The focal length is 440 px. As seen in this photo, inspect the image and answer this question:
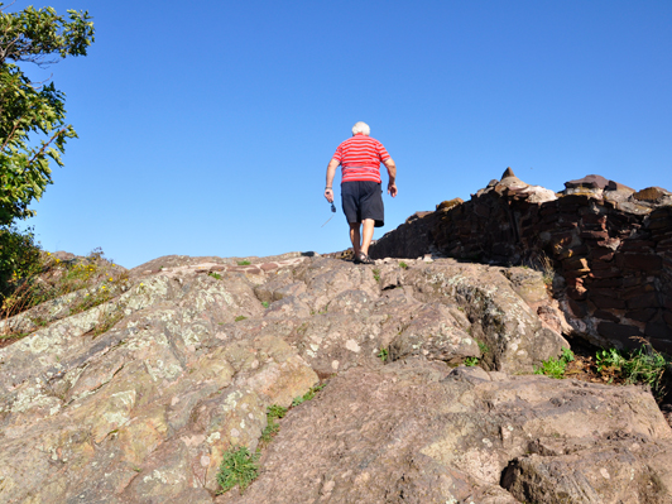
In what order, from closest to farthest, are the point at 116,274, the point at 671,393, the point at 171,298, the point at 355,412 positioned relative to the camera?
1. the point at 355,412
2. the point at 671,393
3. the point at 171,298
4. the point at 116,274

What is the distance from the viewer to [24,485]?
3564mm

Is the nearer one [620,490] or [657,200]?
[620,490]

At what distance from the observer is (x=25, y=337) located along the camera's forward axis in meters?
5.40

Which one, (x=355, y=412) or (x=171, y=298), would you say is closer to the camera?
(x=355, y=412)

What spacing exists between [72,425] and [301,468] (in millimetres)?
2123

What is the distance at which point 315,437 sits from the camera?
423 centimetres

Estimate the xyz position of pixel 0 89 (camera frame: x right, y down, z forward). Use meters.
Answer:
(-5.31, -2.58, 7.00)

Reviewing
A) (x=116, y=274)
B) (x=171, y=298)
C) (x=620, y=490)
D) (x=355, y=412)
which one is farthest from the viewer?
(x=116, y=274)

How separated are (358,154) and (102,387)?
5.50 meters

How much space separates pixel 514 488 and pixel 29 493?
3.84 m

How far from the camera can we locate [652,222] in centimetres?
597

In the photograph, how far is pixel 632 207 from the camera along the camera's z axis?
6.28m

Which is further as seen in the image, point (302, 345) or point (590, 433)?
point (302, 345)

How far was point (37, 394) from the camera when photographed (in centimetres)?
458

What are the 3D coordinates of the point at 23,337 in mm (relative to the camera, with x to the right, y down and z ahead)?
(-3865, 1061, 5466)

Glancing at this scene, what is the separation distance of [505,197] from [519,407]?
5110mm

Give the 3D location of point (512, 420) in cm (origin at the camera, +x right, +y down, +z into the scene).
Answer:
(159, 151, 401)

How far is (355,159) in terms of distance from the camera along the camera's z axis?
8.10m

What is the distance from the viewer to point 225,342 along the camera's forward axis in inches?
221

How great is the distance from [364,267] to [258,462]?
167 inches

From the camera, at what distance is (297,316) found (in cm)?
638

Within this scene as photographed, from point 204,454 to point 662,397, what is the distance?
17.3 feet
